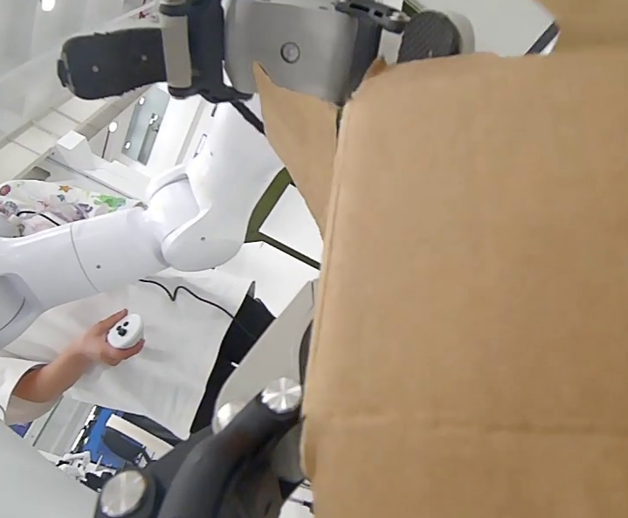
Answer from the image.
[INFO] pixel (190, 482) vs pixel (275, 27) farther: Pixel (275, 27)
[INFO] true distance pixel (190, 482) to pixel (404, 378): 4 cm
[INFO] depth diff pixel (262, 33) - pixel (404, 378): 12 cm
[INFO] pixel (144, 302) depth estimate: 86 cm
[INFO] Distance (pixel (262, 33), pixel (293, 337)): 14 cm
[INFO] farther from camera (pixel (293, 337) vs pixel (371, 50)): Pixel (371, 50)
